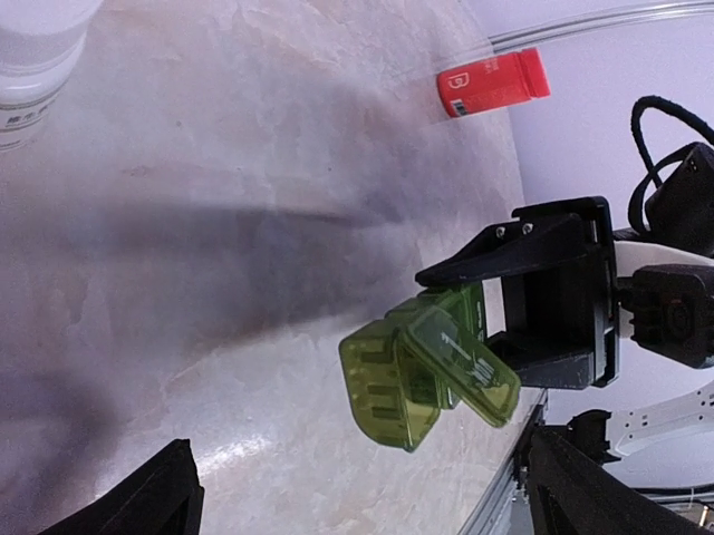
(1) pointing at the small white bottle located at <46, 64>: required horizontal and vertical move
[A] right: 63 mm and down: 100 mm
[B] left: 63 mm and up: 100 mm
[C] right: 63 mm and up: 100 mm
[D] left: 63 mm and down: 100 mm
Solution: B
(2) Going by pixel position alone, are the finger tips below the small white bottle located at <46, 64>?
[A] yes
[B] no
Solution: A
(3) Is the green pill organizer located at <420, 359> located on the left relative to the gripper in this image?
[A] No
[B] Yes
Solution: A
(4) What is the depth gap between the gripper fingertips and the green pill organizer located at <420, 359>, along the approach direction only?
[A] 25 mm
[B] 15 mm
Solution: A
